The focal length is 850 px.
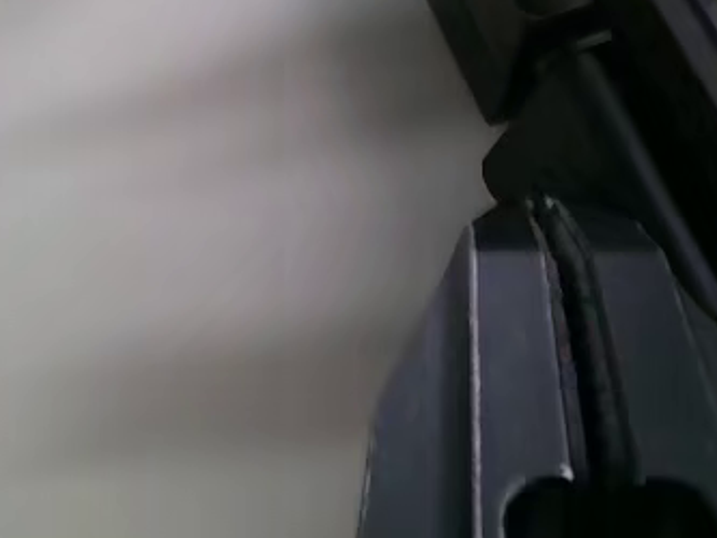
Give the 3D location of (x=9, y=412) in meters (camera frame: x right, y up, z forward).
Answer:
(-0.041, -0.017, 0.105)

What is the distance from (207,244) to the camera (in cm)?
11.1

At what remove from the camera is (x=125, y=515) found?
102 mm

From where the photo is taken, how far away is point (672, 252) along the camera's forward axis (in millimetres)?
84

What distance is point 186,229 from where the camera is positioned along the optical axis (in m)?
0.112

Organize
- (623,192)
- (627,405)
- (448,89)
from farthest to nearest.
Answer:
(448,89) → (623,192) → (627,405)

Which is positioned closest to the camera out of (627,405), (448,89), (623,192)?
(627,405)

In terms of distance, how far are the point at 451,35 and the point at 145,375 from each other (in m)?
0.060

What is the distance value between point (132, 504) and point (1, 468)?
0.63 inches

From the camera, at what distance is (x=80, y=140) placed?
0.115m

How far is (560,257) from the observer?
77 mm

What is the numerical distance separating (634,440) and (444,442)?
0.013 meters

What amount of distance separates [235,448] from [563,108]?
2.17 inches

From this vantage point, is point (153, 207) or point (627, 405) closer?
point (627, 405)

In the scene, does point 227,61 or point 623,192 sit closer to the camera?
point 623,192

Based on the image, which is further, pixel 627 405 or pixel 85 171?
pixel 85 171

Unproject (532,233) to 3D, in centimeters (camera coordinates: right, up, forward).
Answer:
(1.7, 0.3, 8.1)

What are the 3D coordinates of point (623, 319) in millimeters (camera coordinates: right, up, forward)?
(21, -4, 66)

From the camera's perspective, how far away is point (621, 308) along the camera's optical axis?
6.7 centimetres

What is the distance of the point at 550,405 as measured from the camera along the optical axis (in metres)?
0.063

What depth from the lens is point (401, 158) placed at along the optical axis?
11.5cm

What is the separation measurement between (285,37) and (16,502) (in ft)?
0.224

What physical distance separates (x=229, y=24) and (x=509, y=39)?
45 millimetres
